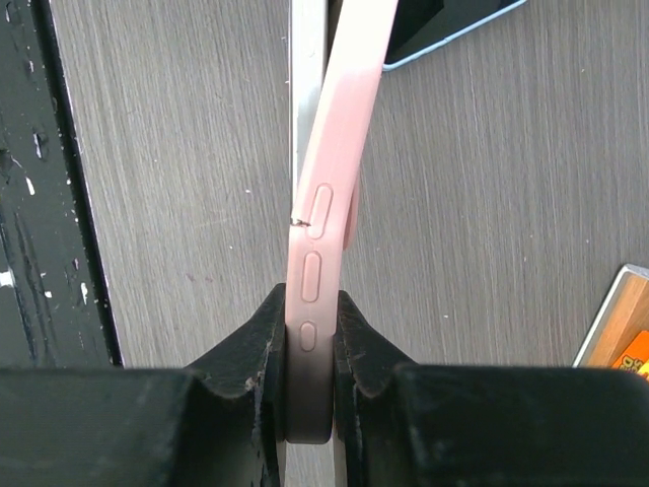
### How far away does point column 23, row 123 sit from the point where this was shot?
34.0 cm

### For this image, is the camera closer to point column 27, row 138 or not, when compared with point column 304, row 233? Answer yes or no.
no

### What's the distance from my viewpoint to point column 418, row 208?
39.0 cm

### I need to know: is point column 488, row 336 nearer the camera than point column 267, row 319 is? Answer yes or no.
no

